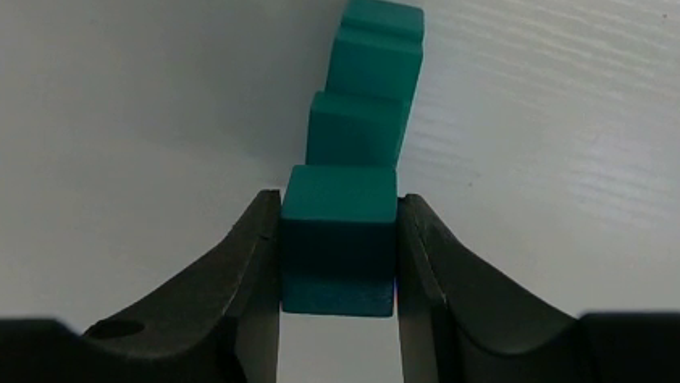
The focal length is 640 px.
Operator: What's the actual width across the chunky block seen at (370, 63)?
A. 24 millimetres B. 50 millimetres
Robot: A.
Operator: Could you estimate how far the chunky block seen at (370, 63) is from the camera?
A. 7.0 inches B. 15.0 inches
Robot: A.
